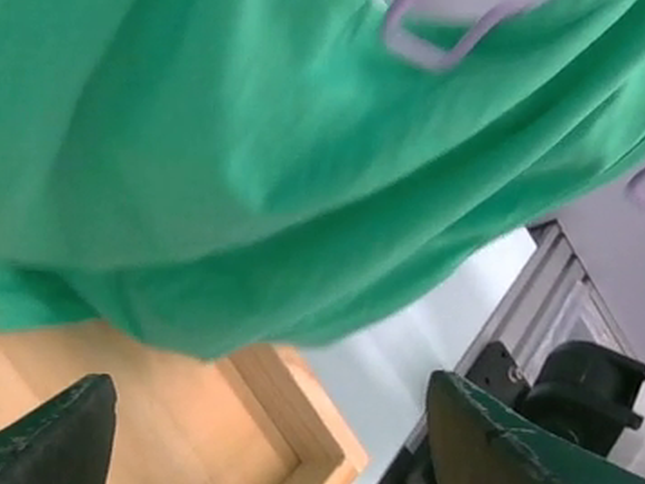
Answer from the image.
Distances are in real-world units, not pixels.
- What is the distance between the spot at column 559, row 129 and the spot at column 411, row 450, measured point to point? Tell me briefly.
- 37.7 centimetres
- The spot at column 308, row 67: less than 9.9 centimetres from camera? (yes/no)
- No.
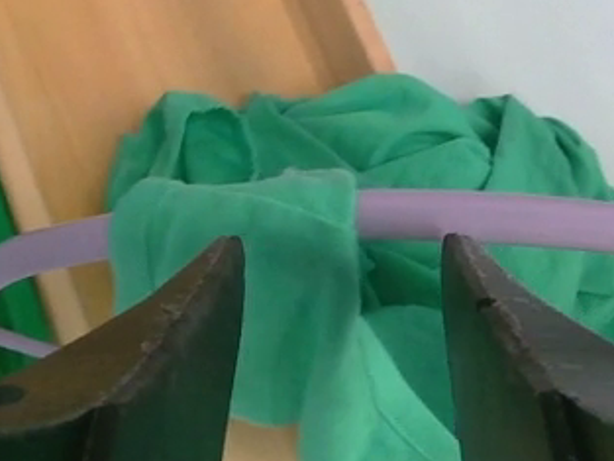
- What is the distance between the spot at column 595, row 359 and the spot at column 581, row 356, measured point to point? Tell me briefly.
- 0.2 centimetres
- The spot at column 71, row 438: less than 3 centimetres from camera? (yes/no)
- No.
